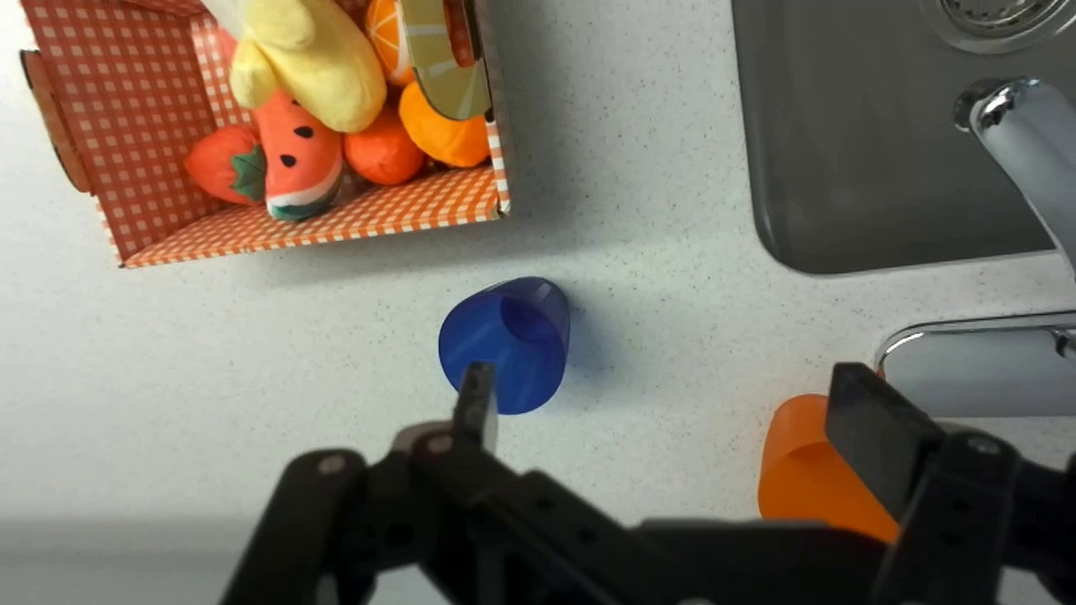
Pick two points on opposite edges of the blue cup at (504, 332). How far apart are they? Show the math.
Real size ≈ 8.1 cm
Opposite edges: (504, 282), (504, 413)
Size in pixels = 413 − 282 = 131 px
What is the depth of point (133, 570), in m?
0.632
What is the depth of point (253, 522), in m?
0.578
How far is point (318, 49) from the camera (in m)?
0.323
